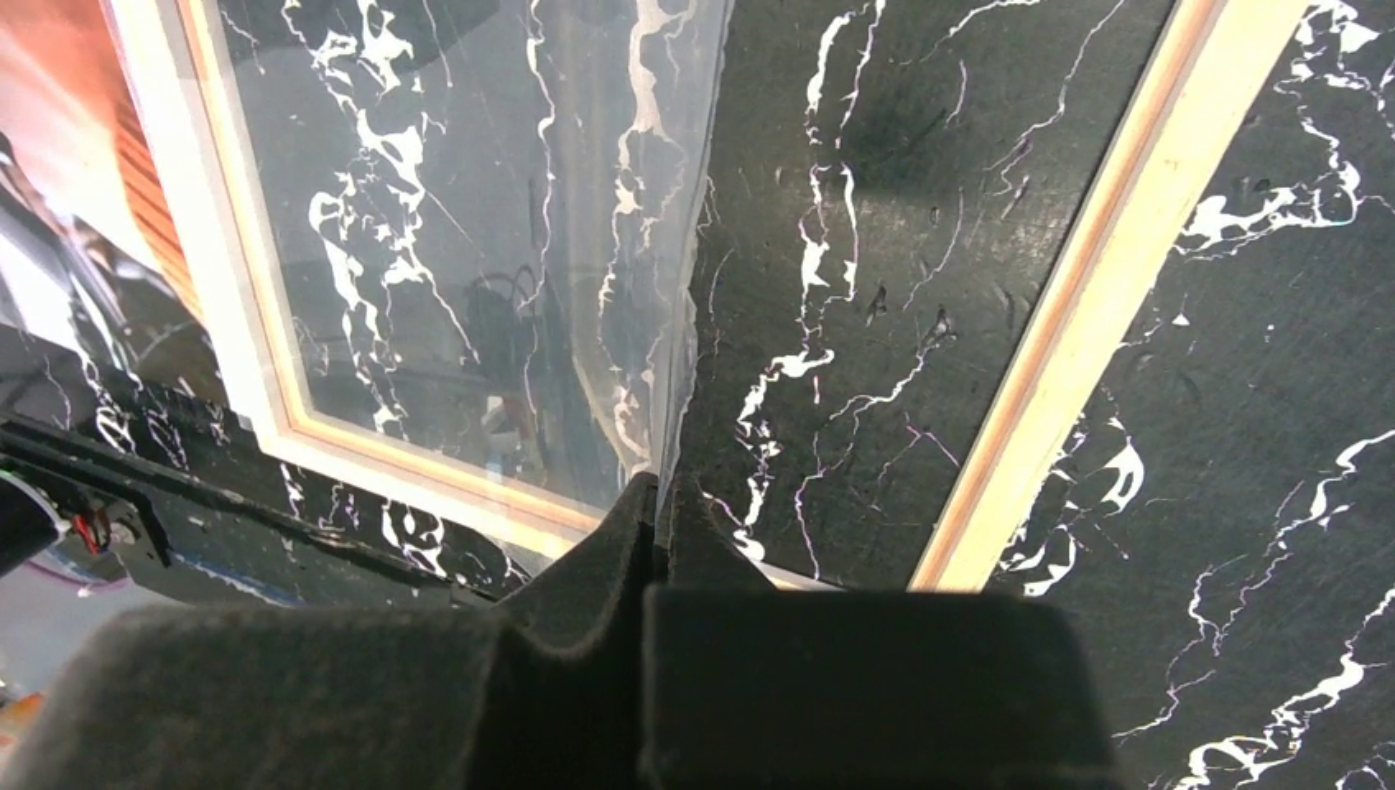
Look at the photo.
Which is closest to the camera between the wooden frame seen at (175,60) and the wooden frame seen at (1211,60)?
It's the wooden frame seen at (1211,60).

